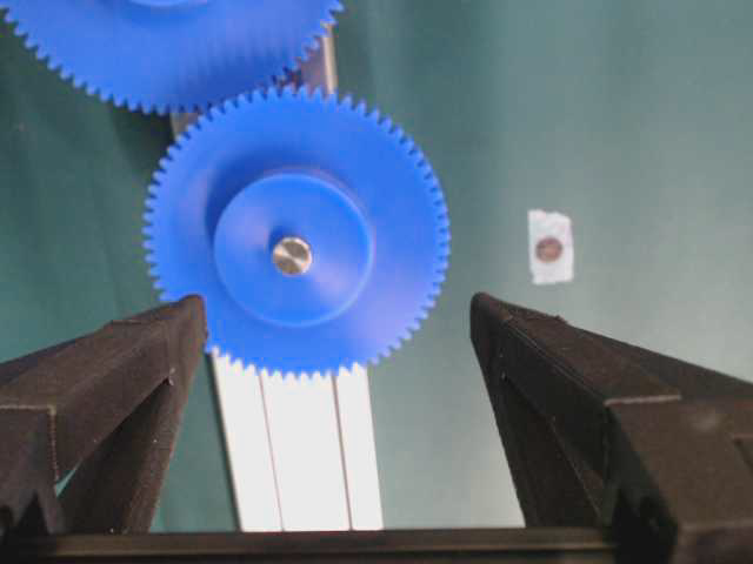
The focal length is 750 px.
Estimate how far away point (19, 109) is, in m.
0.30
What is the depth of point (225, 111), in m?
0.23
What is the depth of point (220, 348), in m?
0.26
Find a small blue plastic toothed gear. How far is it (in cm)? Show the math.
Position in the image: (301, 169)
Opposite edges: (147, 204), (447, 258)
Apparent size = sqrt((447 - 147)**2 + (258 - 204)**2) = 305 px
Actual size ~ 10.0 cm
Distance from the camera = focal length * actual size / apparent size = 750 * 10.0 / 305 = 24.6 cm
